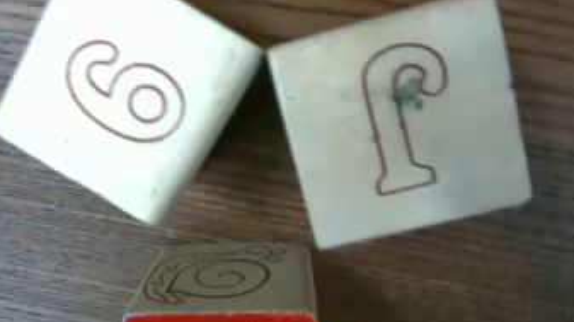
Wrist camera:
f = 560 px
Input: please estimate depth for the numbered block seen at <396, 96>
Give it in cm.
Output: 7 centimeters
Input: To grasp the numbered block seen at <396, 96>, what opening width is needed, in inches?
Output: 1 inch
